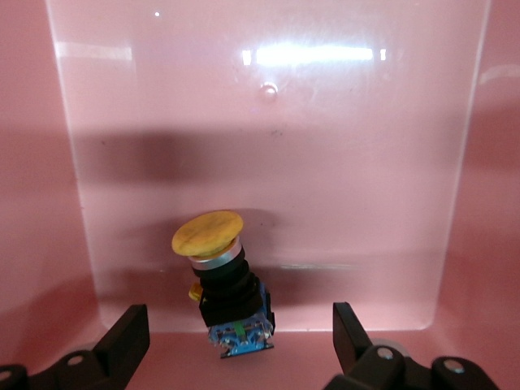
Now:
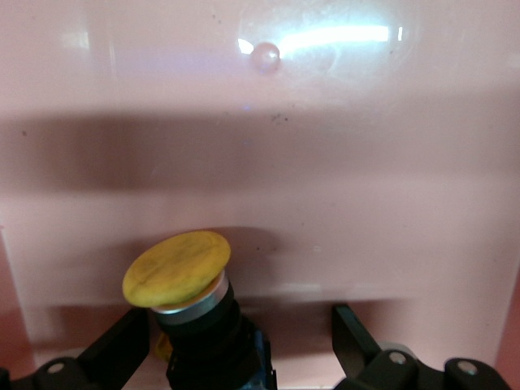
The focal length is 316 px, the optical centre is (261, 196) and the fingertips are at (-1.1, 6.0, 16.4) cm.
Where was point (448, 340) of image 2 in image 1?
[400, 292]
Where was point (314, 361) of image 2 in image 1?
[303, 310]
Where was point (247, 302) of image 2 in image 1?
[254, 263]
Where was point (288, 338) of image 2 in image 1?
[283, 291]
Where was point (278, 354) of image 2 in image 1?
[276, 304]
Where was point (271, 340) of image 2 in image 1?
[271, 293]
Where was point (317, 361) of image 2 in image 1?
[305, 311]
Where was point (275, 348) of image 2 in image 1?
[274, 299]
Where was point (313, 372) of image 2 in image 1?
[302, 318]
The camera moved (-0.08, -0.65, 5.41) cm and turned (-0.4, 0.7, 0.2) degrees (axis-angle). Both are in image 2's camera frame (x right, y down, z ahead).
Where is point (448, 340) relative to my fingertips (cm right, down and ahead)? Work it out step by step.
Match in image 1: (400, 292)
Lens distortion: small
With the camera's turn undone = (400, 292) rotated by (0.4, -0.7, -0.2) degrees = (395, 289)
Shift in x = 395 - 448 = -53 px
Pixels from centre = 395 - 261 = 134 px
Depth = (focal length * move right - pixels from centre * move ahead) / shift = (316 * (-0.08) - 134 * 5.41) / (-53) = (-25.28 - 724.94) / (-53) = -750.22 / (-53) = 14.2 cm
Right of the camera: about 8.5 cm
Down from the camera: about 6.6 cm
Offset = (right, down, depth) - fingertips = (8.5, 6.6, 14.2) - (-1.1, 6.0, 16.4) = (9.6, 0.6, -2.2) cm
Between the fingers? no
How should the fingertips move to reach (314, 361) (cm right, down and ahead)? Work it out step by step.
Match in image 1: (303, 310)
Lens distortion: small
With the camera's turn undone = (303, 310) rotated by (0.4, -0.7, -0.2) degrees = (299, 307)
Shift in y = 307 - 361 = -54 px
Pixels from centre = 307 - 196 = 111 px
Depth = (focal length * move down - pixels from centre * move ahead) / shift = (316 * (-0.65) - 111 * 5.41) / (-54) = (-205.4 - 600.51) / (-54) = -805.91 / (-54) = 14.9 cm
Right of the camera = (x - centre x) * depth / focal length = (314 - 261) * 14.9 / 316 = 2.5 cm
Down from the camera = (y - centre y) * depth / focal length = (361 - 196) * 14.9 / 316 = 7.8 cm
Offset = (right, down, depth) - fingertips = (2.5, 7.8, 14.9) - (-1.1, 6.0, 16.4) = (3.6, 1.8, -1.5) cm
Between the fingers? maybe
